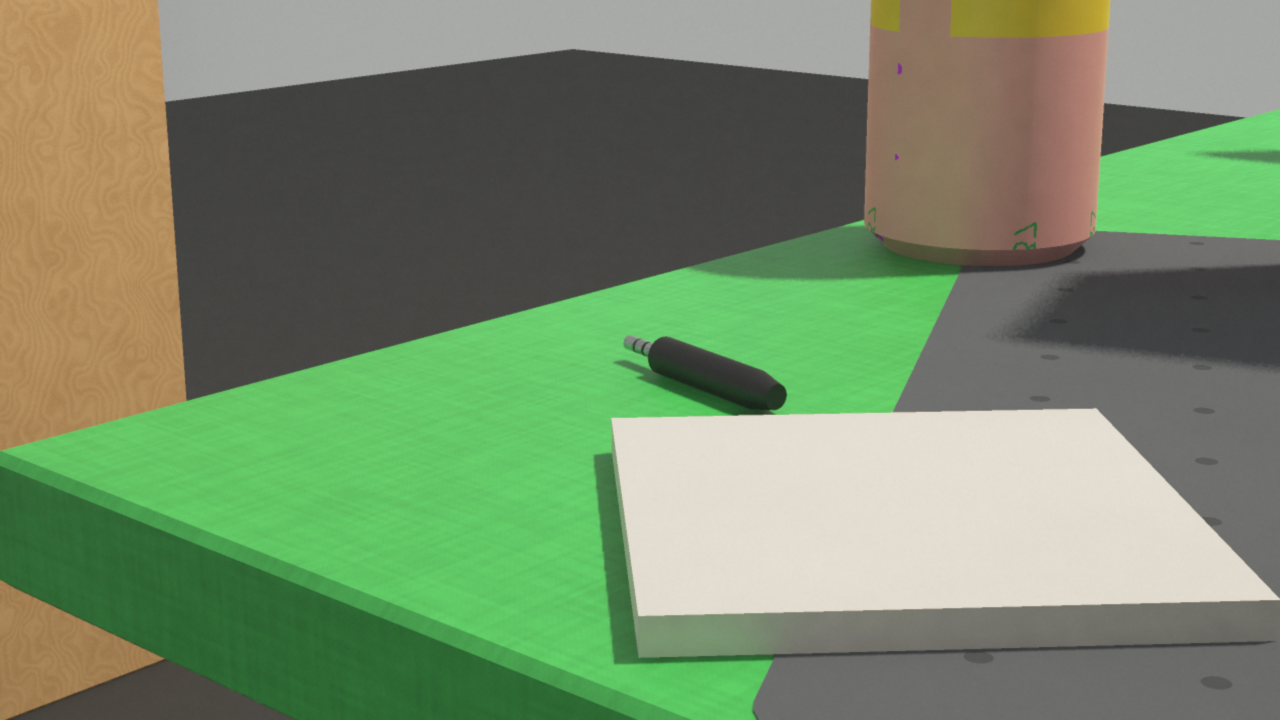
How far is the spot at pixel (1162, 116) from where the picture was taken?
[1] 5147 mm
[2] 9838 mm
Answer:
[1]
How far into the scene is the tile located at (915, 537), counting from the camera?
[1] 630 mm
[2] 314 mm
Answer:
[2]
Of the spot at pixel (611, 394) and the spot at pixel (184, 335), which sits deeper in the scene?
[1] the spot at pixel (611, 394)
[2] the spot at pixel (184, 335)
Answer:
[2]
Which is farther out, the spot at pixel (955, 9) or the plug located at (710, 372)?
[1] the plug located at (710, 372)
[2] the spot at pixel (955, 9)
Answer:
[2]
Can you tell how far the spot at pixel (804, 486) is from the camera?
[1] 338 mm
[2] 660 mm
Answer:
[1]
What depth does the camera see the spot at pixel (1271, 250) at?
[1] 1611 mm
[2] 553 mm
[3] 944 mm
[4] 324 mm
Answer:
[2]
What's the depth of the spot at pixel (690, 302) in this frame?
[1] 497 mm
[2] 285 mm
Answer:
[1]
